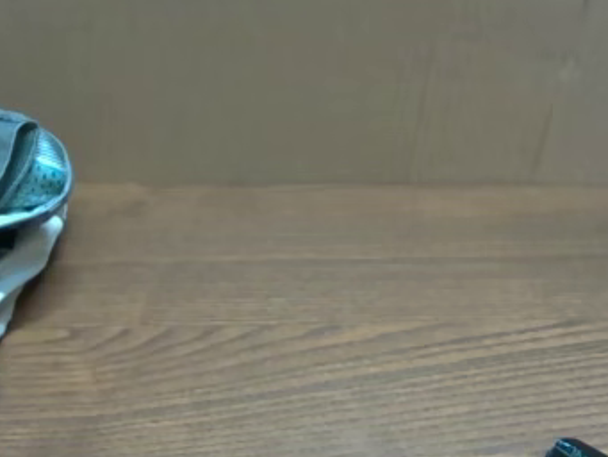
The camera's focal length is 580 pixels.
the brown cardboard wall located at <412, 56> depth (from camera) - 58.0 centimetres
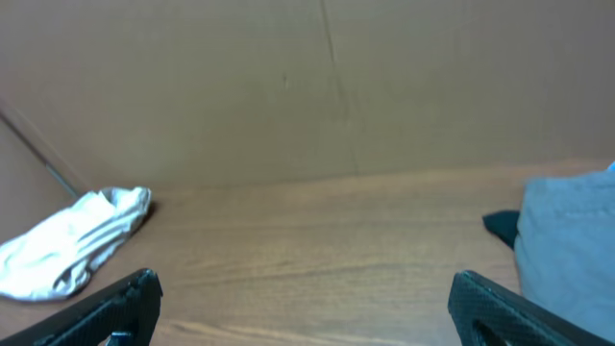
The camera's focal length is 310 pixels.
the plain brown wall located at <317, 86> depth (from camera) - 60.0 centimetres
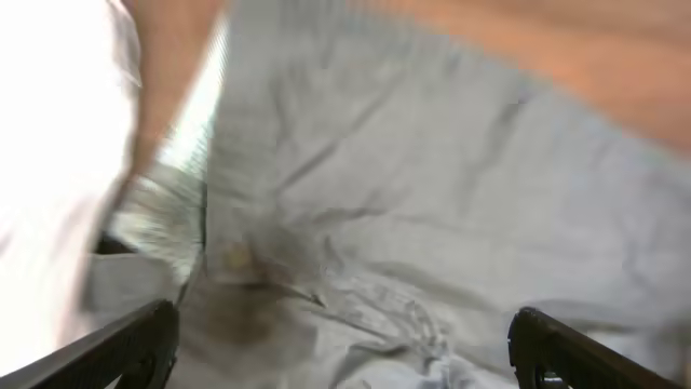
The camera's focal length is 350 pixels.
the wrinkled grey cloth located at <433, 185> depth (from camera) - 32.8 centimetres
